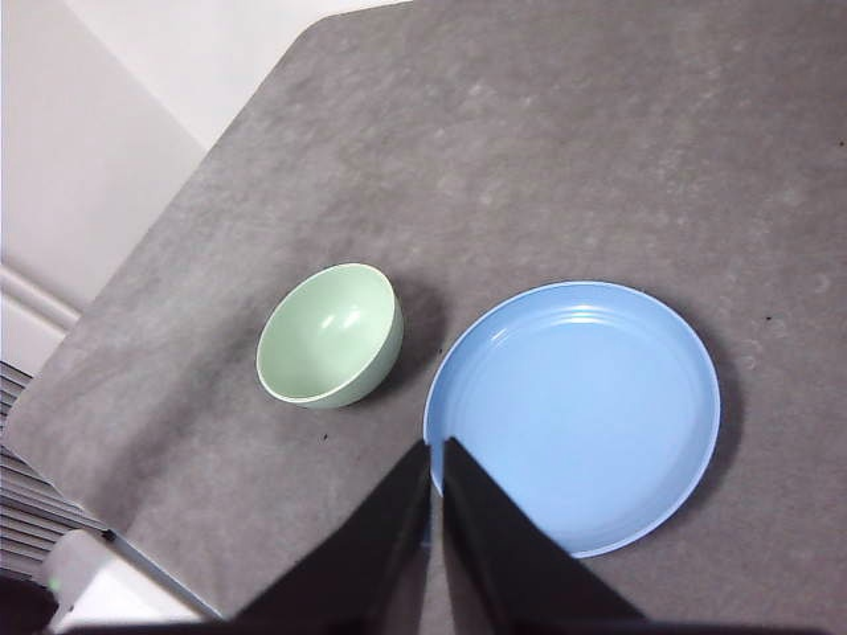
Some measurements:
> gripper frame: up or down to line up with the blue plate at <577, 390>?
Down.
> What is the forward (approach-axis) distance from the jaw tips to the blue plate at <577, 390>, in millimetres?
271 mm.
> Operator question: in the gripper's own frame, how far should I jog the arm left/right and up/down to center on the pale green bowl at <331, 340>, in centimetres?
9.4 cm left / 14.8 cm down.
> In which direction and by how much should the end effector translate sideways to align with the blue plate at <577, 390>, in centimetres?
10.2 cm right.
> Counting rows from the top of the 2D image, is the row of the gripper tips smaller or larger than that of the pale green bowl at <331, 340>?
Larger.
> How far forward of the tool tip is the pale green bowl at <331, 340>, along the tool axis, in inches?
15.7 in.
